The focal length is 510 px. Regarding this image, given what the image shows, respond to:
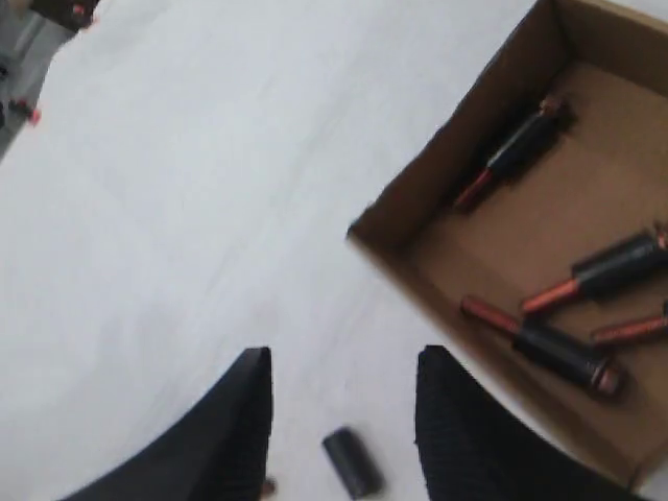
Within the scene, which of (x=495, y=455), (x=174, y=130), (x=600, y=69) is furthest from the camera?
(x=174, y=130)

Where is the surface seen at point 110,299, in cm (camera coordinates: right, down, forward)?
(-18.1, 5.5, 40.9)

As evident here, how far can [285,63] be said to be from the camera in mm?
363

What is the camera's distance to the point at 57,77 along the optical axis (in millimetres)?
567

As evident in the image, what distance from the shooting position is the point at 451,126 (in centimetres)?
22.6

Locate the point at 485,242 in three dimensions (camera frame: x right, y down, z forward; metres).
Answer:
(0.070, 0.006, 0.246)

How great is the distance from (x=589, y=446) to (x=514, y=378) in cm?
3.4

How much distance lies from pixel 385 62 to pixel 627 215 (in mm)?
162

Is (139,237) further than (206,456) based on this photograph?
Yes

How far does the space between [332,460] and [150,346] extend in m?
0.174

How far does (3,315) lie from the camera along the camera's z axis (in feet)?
1.631

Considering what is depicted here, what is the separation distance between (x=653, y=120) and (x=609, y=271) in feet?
0.227

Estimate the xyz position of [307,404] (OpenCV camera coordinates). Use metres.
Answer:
(-0.018, 0.096, 0.282)

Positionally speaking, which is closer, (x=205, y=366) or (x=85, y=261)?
(x=205, y=366)

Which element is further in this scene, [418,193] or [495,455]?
[418,193]

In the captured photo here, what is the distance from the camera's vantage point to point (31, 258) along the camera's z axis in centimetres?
49.7

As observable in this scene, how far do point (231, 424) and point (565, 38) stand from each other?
226mm

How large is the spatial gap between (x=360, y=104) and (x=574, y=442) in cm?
21.0

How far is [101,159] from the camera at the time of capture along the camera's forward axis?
472 mm

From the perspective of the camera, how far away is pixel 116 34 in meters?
0.514

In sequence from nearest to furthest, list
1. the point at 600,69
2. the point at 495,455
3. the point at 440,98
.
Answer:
the point at 495,455
the point at 600,69
the point at 440,98

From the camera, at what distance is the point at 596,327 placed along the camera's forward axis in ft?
0.695

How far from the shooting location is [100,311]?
16.20 inches
